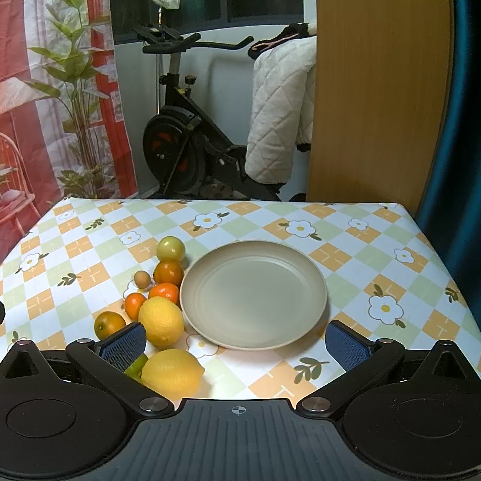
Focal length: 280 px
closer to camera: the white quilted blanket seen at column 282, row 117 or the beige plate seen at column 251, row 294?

the beige plate

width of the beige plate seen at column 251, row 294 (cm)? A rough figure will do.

19 cm

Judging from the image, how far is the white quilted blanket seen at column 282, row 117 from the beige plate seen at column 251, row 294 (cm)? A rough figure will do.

60 cm

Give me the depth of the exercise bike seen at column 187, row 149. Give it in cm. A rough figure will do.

126 cm

